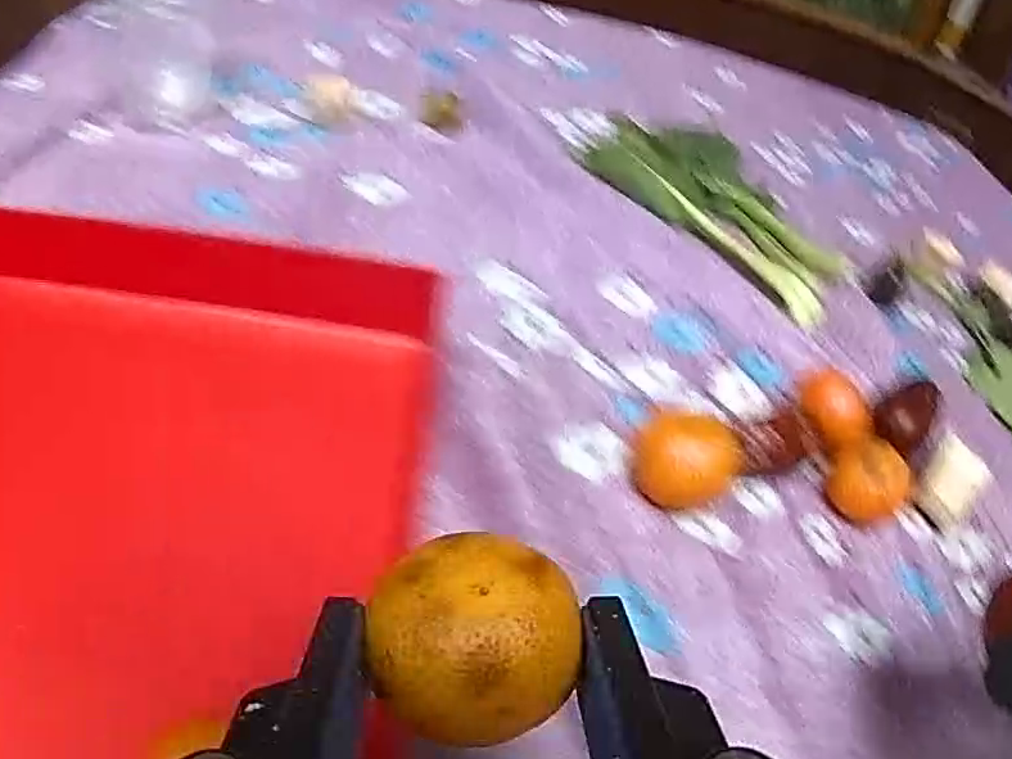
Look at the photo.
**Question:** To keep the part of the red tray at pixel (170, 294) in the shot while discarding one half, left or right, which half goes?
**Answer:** Right

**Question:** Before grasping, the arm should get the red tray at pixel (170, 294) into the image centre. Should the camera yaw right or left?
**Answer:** Left

